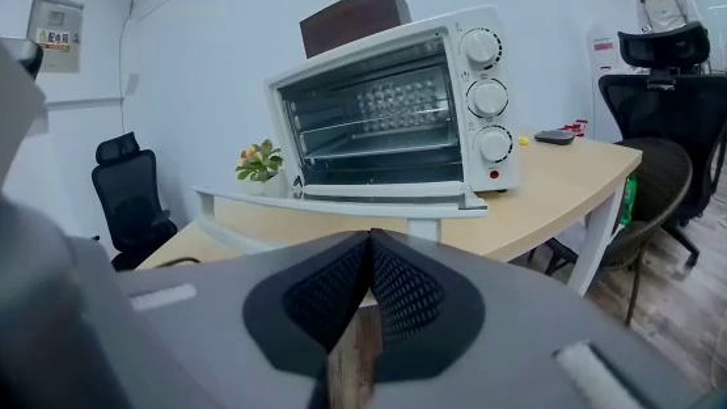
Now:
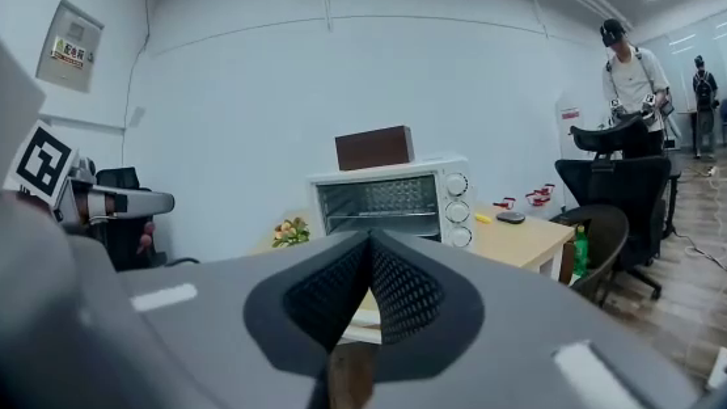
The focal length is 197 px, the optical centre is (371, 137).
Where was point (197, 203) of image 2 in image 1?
[199, 157]
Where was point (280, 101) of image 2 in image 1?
[269, 33]
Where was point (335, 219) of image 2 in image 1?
[311, 137]
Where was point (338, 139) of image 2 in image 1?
[303, 23]
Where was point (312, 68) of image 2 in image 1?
out of view
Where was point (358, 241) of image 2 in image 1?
on the gripper
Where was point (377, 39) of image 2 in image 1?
out of view
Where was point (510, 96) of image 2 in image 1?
[536, 16]
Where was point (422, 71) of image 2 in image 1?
out of view
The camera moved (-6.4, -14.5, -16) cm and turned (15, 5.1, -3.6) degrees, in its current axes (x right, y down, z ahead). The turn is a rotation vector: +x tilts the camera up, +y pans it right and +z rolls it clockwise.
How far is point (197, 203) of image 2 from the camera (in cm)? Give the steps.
In image 1: (199, 157)
Lens distortion: too large to triangulate
Estimated depth ~ 115.7 cm
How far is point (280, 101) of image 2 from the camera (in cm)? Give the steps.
In image 1: (269, 33)
Lens distortion: too large to triangulate
Estimated depth ~ 132.0 cm
